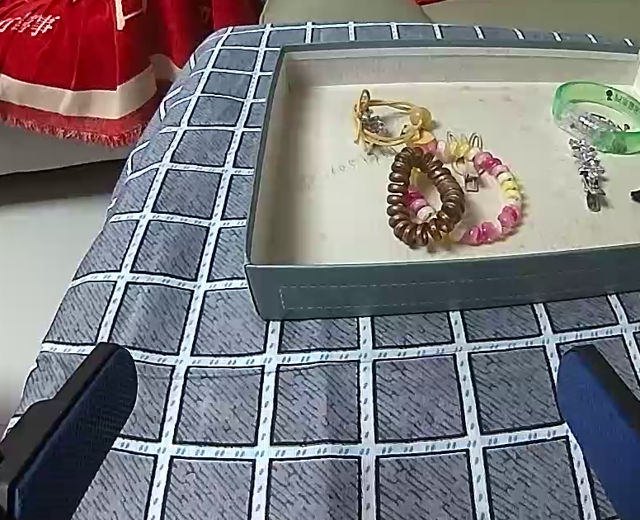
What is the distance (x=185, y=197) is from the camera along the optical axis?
280mm

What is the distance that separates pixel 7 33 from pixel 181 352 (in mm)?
969

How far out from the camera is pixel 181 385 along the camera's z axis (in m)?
0.205

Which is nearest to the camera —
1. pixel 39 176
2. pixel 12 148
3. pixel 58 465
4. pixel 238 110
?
pixel 58 465

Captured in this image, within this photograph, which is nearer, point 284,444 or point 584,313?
point 284,444

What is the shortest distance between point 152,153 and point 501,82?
10.08 inches

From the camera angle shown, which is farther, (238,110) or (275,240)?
(238,110)

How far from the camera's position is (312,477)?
17.3cm

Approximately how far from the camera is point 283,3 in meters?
0.675

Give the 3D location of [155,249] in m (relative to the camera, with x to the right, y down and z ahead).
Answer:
(-0.085, -0.004, 0.253)

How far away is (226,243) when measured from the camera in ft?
0.857

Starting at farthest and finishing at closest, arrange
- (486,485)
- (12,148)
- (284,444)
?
(12,148) → (284,444) → (486,485)

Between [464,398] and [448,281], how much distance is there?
47 millimetres

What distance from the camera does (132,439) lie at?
18.7 cm

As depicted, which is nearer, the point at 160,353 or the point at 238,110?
the point at 160,353

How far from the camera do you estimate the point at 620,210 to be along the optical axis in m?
0.246

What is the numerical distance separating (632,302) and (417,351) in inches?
4.23

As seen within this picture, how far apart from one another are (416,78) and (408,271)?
21.0 centimetres

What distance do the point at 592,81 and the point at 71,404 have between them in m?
0.407

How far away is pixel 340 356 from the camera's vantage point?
8.15 inches

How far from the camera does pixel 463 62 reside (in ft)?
1.125

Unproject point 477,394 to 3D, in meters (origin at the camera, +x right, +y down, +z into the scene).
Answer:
(0.061, 0.054, 0.189)

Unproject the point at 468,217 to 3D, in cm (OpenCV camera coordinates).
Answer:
(7.5, -2.1, 25.1)
